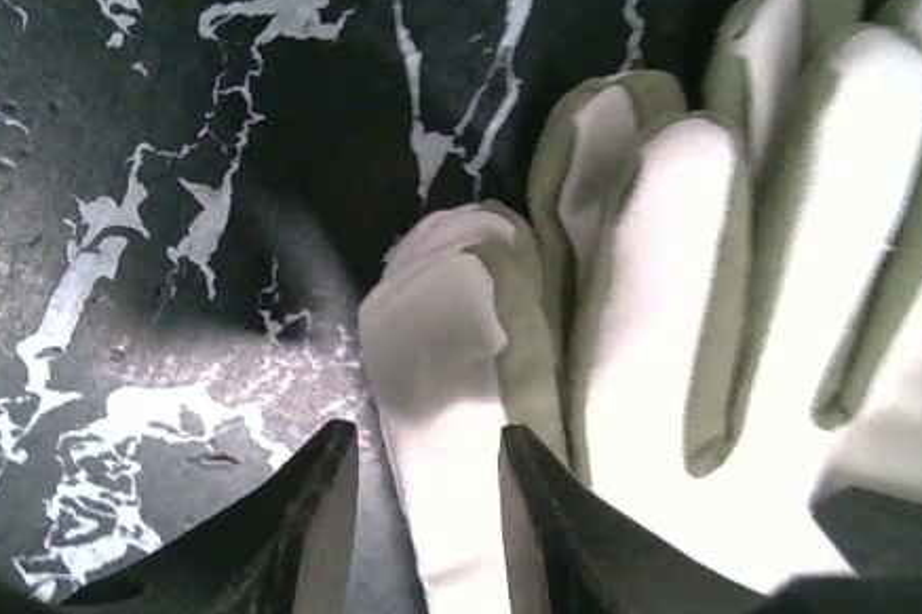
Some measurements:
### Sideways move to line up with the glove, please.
Right by 6.1 cm

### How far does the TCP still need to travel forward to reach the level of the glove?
~2.8 cm

